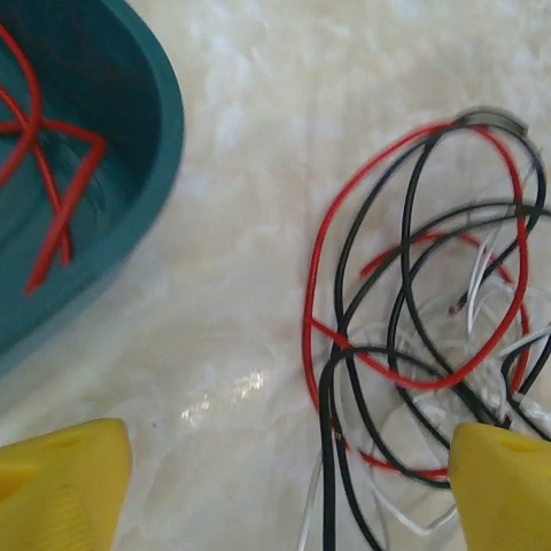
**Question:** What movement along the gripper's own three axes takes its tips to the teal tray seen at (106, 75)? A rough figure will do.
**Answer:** The move is 2 in left, 3 in up and 3 in forward.

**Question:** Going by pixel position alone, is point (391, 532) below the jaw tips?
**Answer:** Yes.

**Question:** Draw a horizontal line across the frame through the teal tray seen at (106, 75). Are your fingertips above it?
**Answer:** No.

